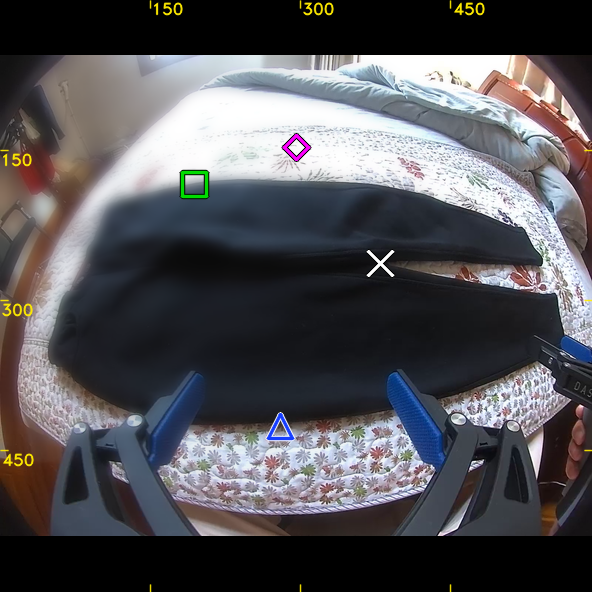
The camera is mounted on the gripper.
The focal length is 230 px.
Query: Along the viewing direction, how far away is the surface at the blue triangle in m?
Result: Roughly 0.194 m
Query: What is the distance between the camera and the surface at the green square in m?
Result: Roughly 0.333 m
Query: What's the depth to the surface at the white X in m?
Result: Roughly 0.263 m
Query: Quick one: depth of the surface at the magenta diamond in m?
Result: Roughly 0.427 m
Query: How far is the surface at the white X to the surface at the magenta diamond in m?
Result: Roughly 0.364 m
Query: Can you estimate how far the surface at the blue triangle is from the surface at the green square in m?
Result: Roughly 0.394 m
